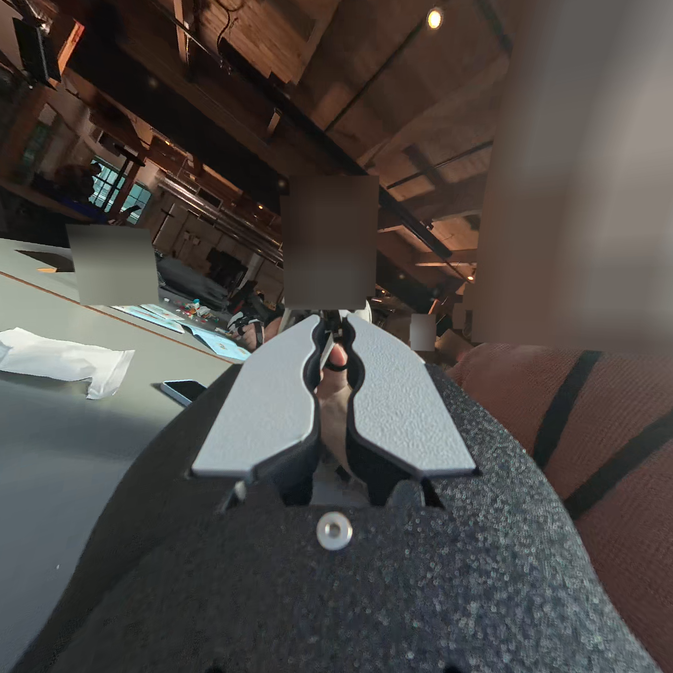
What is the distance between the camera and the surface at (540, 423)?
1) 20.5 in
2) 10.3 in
2

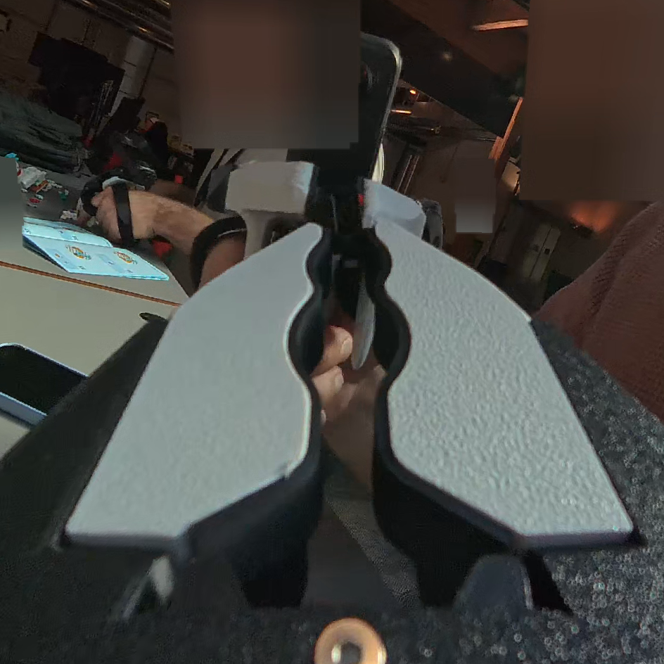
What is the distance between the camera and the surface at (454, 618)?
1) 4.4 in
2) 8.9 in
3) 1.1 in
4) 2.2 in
4

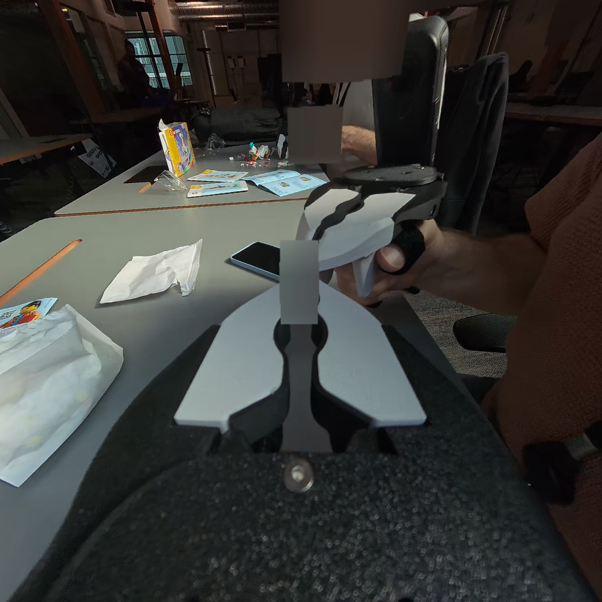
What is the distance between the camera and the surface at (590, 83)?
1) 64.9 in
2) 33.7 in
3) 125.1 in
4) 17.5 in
3

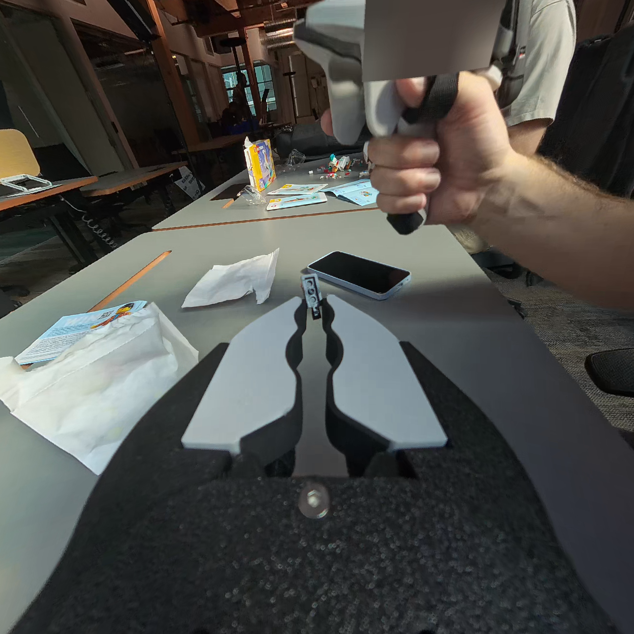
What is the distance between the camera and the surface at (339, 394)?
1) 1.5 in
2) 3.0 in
2

